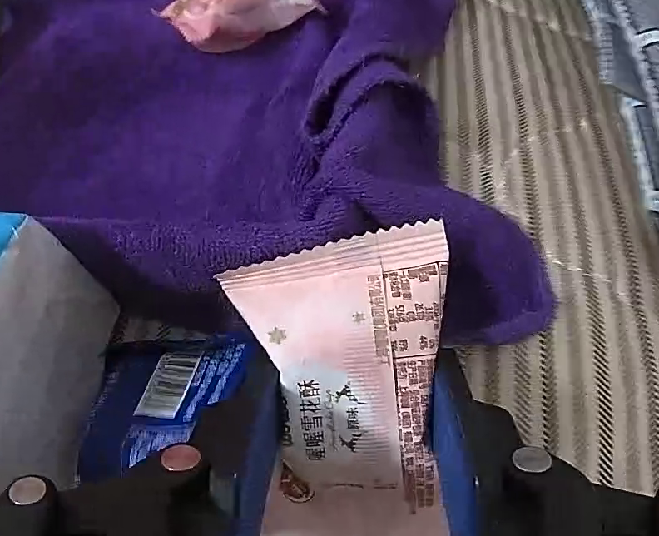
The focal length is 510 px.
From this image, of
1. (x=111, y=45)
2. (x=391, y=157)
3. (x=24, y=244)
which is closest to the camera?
(x=24, y=244)

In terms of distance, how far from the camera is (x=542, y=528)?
61 mm

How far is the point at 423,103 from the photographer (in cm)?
14.4

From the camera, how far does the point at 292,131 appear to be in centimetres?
16.9

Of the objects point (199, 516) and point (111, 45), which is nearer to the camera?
point (199, 516)

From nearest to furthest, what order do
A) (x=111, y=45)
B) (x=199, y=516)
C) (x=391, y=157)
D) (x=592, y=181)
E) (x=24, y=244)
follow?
(x=199, y=516) < (x=24, y=244) < (x=391, y=157) < (x=592, y=181) < (x=111, y=45)

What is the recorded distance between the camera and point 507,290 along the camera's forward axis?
0.13m

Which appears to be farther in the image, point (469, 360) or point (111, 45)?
point (111, 45)

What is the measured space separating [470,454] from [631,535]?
31 mm

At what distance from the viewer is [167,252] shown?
0.389 ft

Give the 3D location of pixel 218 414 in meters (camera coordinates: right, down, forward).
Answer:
(-0.021, 0.028, 0.093)

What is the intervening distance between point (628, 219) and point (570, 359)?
5.8 centimetres

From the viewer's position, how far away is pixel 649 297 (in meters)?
0.14

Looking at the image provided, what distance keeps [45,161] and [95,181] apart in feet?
0.11

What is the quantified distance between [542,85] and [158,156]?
15.6cm

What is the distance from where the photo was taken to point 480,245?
129mm

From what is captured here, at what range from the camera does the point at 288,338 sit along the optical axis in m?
0.11

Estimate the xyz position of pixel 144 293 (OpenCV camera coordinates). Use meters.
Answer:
(-0.051, 0.007, 0.134)

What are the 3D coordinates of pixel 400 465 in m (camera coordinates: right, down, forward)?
(0.015, 0.044, 0.107)

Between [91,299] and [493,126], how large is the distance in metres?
0.15

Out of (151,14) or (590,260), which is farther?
(151,14)

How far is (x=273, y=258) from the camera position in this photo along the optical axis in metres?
0.12

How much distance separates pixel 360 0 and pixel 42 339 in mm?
153
